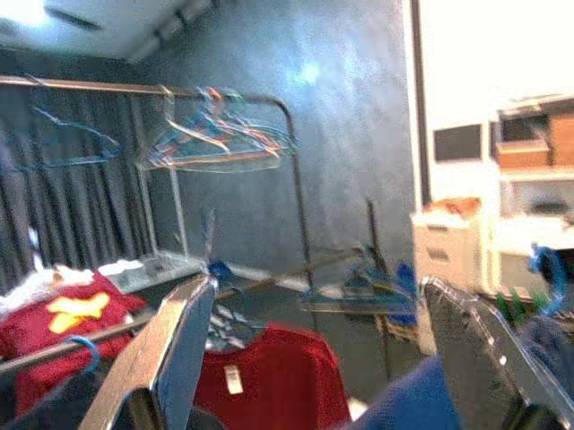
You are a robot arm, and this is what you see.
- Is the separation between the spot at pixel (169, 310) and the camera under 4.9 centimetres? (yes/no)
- no
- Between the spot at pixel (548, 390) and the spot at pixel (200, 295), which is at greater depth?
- In this photo, of the spot at pixel (548, 390) and the spot at pixel (200, 295), the more distant one is the spot at pixel (200, 295).
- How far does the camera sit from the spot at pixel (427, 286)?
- From the viewpoint of this photo, the spot at pixel (427, 286) is 11.1 centimetres away.
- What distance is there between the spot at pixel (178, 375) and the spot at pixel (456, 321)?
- A string stretched from the spot at pixel (178, 375) to the spot at pixel (456, 321) would measure 6.8 centimetres.
